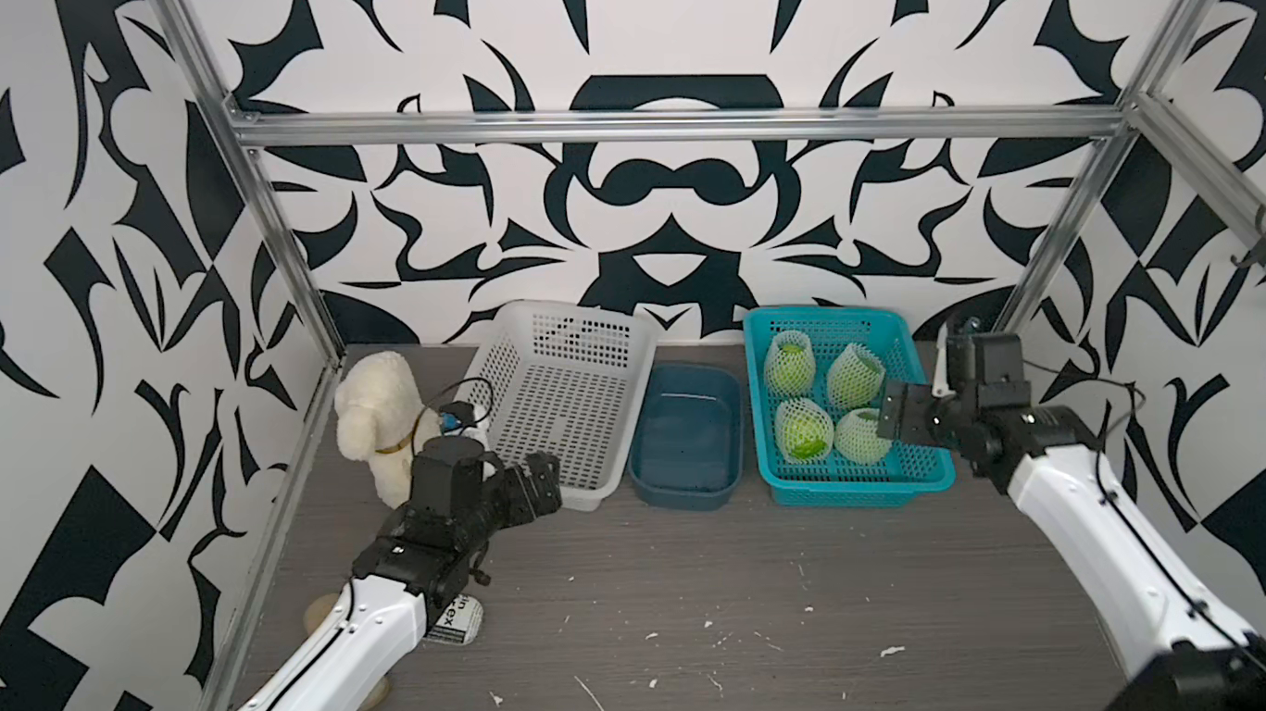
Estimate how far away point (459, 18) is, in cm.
85.5
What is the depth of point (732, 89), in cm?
93.0
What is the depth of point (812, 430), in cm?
101.9
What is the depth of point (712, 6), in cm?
84.4
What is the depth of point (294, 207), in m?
1.053
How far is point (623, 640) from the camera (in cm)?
90.8
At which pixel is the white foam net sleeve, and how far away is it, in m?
(789, 361), 1.095 m
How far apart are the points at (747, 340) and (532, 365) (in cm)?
36.4
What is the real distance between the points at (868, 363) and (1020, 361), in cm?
46.9
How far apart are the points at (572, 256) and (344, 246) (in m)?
0.361
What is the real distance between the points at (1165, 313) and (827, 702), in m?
0.651
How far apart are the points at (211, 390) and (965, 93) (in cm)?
108.1
